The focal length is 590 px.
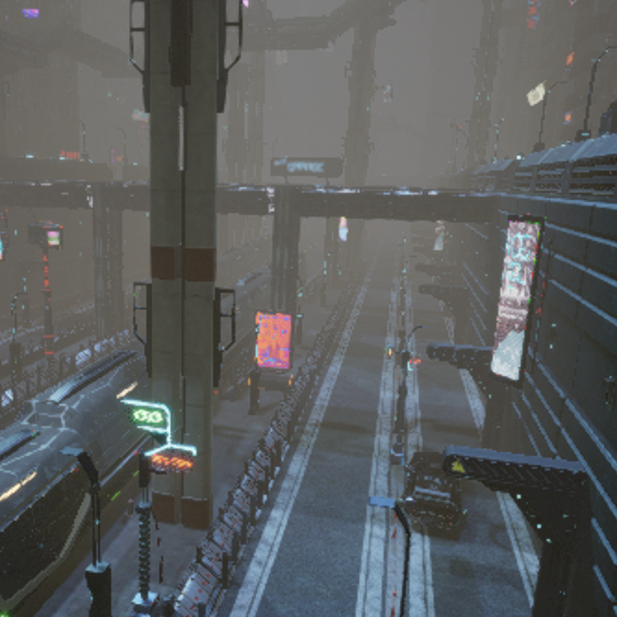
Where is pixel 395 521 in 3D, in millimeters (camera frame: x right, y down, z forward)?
(2893, 7588, 21666)

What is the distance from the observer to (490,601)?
19055mm

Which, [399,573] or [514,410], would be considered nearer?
[399,573]

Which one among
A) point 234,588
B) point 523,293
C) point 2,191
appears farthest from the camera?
point 2,191

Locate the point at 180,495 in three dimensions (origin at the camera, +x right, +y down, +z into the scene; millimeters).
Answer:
(-4876, 6976, 21492)

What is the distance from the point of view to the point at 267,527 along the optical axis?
21675mm

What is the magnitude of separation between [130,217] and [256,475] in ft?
192

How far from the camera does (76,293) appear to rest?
6155cm

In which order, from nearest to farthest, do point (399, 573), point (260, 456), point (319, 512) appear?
point (399, 573)
point (319, 512)
point (260, 456)

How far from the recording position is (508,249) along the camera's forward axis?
32.2 m

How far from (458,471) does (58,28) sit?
59.7 m

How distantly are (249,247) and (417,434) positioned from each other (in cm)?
4743

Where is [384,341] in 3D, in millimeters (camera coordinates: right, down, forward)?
(5635, 2715, 48925)

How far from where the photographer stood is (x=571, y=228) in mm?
21723

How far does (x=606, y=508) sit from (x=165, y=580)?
12.5 meters

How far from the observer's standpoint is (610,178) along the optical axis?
19.0 metres

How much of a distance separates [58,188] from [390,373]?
1056 inches

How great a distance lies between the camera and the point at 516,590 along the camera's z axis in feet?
64.7

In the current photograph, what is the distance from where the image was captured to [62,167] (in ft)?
193

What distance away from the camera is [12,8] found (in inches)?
2465

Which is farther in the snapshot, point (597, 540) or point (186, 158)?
point (186, 158)

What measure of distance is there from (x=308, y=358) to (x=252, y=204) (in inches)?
426

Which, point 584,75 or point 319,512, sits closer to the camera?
point 319,512
